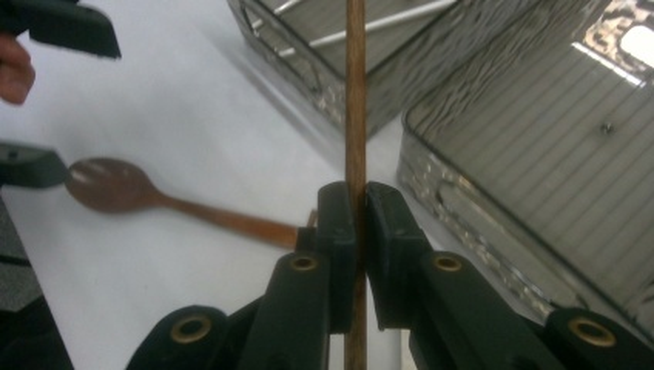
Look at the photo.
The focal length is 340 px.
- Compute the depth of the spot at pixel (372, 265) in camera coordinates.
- Roughly 83 mm.
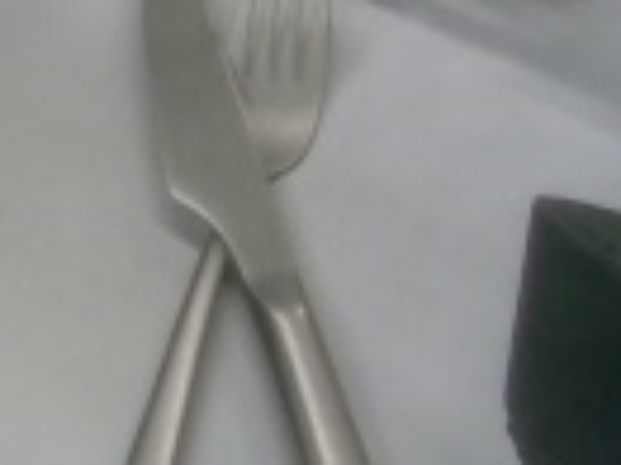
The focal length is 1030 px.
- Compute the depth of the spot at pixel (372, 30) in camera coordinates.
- Roughly 247 mm.
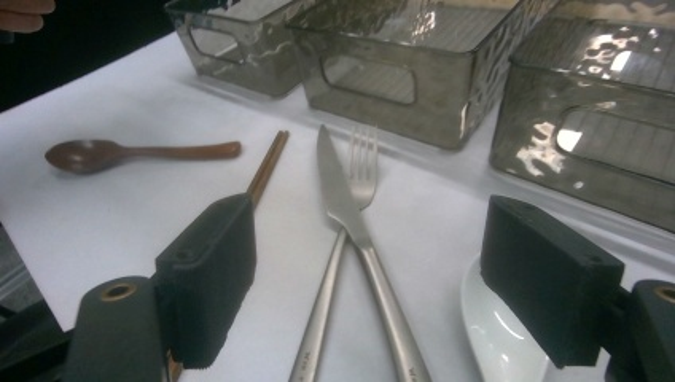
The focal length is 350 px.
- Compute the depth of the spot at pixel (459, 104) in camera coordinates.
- Roughly 225 mm.
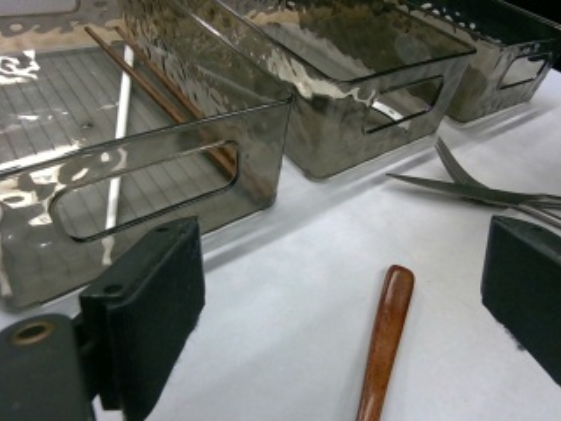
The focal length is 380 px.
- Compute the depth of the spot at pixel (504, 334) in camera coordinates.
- Roughly 195 mm.
